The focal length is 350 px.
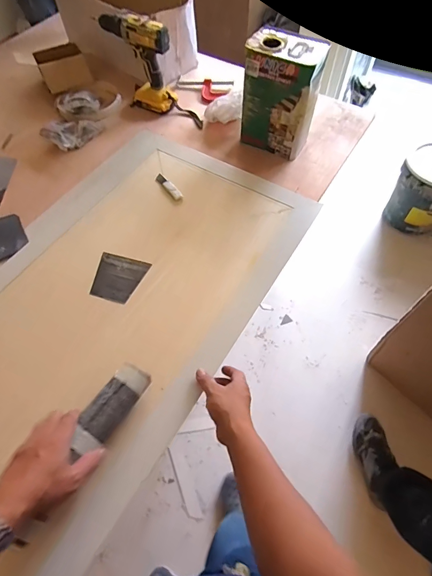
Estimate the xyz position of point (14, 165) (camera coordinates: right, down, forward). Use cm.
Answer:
(-48.6, -29.5, 84.3)

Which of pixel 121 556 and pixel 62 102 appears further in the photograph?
pixel 121 556

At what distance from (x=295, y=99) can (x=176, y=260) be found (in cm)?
43.7

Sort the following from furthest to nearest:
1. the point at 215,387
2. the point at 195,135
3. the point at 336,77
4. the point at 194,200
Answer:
the point at 336,77 → the point at 195,135 → the point at 194,200 → the point at 215,387

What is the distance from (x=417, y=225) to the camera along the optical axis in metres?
1.64

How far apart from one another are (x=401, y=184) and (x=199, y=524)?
1.58 metres

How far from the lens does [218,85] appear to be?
3.363 ft

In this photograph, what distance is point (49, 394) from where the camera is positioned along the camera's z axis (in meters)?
0.93

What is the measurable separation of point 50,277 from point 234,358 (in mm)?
835

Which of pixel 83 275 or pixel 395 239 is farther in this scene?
pixel 395 239

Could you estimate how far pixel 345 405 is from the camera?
1321 mm

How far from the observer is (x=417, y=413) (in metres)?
1.21

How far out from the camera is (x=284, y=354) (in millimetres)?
1423

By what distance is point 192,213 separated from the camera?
766 mm

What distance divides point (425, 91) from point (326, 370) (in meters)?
2.03

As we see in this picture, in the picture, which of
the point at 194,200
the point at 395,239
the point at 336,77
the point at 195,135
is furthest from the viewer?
the point at 336,77

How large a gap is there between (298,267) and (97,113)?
105.2 cm

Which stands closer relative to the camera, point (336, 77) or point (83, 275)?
point (83, 275)

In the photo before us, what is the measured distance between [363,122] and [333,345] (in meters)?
0.85

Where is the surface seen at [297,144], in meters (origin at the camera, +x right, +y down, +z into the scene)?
(0.198, -0.351, 0.855)

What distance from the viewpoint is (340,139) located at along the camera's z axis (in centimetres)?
92.7

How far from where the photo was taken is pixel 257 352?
1425mm

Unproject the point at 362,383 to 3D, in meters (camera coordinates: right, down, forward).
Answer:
(0.567, 0.372, 1.354)
